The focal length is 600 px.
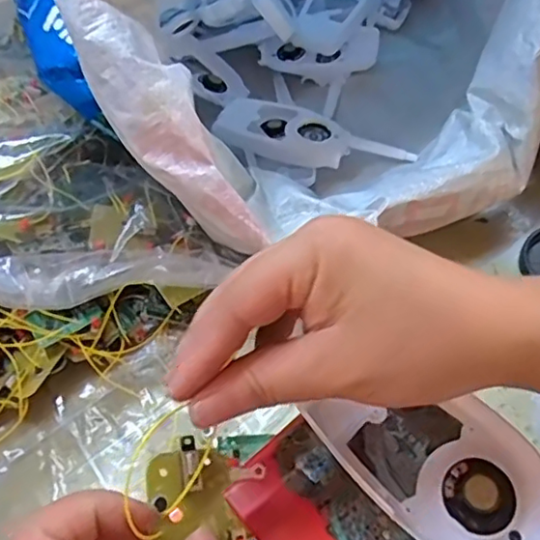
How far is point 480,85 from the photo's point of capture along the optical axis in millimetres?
423

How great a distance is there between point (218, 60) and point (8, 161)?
25.8 centimetres

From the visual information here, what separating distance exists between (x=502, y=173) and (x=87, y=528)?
337 mm

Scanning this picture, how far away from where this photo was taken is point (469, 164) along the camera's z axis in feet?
1.303

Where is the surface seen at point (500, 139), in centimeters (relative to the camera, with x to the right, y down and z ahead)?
(16.3, -9.3, 40.6)

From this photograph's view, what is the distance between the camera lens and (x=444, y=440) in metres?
0.263

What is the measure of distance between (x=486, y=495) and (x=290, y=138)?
1.046 feet

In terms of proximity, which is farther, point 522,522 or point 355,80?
point 355,80

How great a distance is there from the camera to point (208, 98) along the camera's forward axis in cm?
53.0

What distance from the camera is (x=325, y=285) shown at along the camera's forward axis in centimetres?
19.8

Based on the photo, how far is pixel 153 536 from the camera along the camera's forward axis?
21.7 centimetres

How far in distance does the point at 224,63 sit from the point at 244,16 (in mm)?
52

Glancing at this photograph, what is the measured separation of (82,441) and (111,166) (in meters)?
0.187

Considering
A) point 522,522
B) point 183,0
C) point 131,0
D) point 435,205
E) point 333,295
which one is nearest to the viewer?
point 333,295

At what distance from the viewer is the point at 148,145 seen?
1.134 ft

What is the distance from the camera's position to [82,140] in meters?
0.425

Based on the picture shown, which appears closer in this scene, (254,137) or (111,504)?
(111,504)

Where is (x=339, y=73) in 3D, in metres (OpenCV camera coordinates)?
(0.067, -0.188, 0.553)

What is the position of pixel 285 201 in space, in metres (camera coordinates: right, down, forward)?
(0.012, -0.050, 0.419)

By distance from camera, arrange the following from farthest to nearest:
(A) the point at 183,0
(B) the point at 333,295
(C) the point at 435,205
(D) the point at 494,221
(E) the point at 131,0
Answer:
(A) the point at 183,0 → (D) the point at 494,221 → (C) the point at 435,205 → (E) the point at 131,0 → (B) the point at 333,295

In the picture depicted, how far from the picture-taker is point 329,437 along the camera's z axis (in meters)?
0.261

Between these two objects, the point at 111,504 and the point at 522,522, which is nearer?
the point at 111,504

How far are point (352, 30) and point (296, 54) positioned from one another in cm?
5.9
